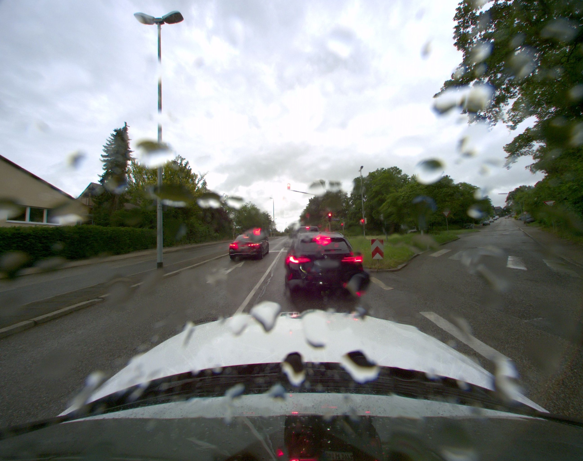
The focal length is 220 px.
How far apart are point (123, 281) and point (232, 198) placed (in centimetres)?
6980

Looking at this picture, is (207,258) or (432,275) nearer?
(432,275)

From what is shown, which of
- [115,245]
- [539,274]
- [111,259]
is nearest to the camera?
[539,274]

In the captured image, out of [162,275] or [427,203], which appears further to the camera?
[427,203]

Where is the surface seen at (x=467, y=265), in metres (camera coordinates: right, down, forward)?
(6.44, 1.35, 8.17)

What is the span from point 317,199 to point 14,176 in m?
59.4

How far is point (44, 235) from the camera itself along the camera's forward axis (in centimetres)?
1249

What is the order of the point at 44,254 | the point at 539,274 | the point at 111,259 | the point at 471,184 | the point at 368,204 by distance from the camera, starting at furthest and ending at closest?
the point at 471,184 → the point at 368,204 → the point at 111,259 → the point at 44,254 → the point at 539,274

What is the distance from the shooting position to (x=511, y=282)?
18.6ft

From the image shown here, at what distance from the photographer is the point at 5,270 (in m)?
10.9

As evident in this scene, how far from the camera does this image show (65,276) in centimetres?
939

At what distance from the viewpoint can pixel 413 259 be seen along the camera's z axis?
10.2 meters

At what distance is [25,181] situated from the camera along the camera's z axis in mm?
18638

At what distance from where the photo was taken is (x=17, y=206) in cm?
1824

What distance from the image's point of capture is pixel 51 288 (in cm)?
688

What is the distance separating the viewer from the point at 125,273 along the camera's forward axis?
929 centimetres

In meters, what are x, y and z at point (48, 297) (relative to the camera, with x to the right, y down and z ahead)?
(-6.41, 1.75, 5.66)

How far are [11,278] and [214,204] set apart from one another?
2885 cm

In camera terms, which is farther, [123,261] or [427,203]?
[427,203]

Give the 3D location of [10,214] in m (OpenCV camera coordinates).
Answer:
(-23.33, -1.19, 17.84)

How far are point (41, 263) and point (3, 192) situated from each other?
11.6 metres

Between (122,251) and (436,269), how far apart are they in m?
21.8

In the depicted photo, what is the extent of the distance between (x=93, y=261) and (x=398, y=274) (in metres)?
18.2
